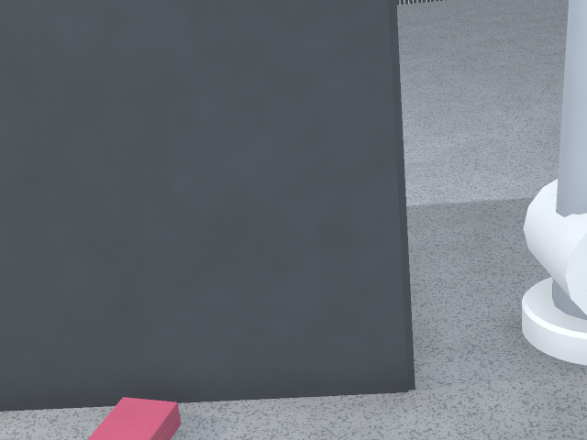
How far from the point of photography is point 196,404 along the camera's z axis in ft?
2.575

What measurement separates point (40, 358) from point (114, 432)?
4.60 inches

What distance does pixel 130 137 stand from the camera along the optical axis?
698 millimetres

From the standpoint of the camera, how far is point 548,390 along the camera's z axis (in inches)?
29.71

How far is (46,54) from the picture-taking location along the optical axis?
2.220 ft

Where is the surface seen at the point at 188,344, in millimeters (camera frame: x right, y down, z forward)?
(-94, 112, 766)

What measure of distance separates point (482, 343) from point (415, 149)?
0.659m

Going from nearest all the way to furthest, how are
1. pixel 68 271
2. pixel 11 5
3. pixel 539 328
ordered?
pixel 11 5
pixel 68 271
pixel 539 328

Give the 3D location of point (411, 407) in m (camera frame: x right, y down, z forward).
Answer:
(0.104, 0.165, 0.749)

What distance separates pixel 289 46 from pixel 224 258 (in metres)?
0.191

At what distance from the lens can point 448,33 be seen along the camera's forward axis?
97.26 inches

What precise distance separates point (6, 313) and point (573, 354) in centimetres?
51.5

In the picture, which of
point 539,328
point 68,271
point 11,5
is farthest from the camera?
point 539,328

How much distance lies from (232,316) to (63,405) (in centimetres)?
18.9

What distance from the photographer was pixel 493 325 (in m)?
0.869

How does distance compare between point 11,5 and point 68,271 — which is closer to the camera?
point 11,5

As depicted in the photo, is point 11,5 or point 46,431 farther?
point 46,431

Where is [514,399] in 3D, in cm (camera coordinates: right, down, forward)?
(19.3, 15.7, 74.6)

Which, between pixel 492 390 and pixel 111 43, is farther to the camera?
pixel 492 390

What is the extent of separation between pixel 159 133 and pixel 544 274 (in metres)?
0.496

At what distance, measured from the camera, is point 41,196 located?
0.722 metres

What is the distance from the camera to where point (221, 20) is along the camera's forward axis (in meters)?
0.659

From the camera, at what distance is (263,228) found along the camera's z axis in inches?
28.37
